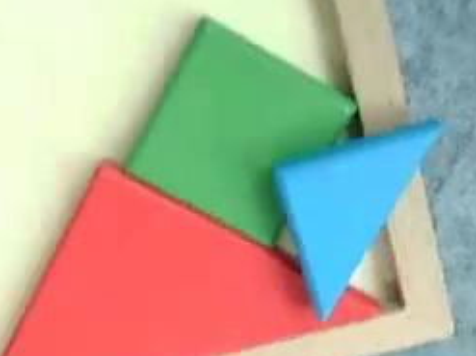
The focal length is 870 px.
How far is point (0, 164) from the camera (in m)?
0.183
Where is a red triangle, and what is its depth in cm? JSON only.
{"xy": [149, 289], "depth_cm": 18.5}
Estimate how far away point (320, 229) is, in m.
0.172
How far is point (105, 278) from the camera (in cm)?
18.4
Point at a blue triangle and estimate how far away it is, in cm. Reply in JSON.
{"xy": [342, 189], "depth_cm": 16.9}
